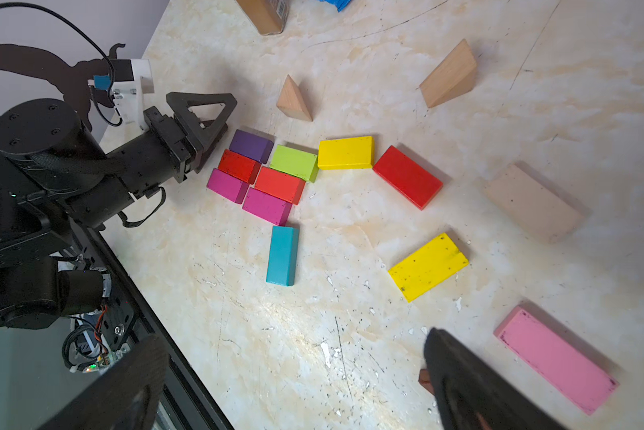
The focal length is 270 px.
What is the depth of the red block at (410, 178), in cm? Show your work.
Physical size ≈ 6.1 cm
Opposite edges: (382, 155), (432, 197)
Apparent size = √((432 − 382)² + (197 − 155)²) = 65 px
Depth = focal length × physical size ÷ apparent size = 270 × 6.1 ÷ 65 = 25.3 cm
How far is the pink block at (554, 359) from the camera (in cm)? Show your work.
Physical size ≈ 2.8 cm
Opposite edges: (541, 375), (568, 344)
Apparent size = √((568 − 541)² + (375 − 344)²) = 41 px
Depth = focal length × physical size ÷ apparent size = 270 × 2.8 ÷ 41 = 18.4 cm
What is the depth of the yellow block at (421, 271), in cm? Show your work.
Physical size ≈ 6.0 cm
Opposite edges: (398, 287), (457, 247)
Apparent size = √((457 − 398)² + (287 − 247)²) = 71 px
Depth = focal length × physical size ÷ apparent size = 270 × 6.0 ÷ 71 = 22.8 cm
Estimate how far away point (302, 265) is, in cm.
31.1
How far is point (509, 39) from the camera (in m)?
0.263
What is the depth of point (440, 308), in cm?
24.3
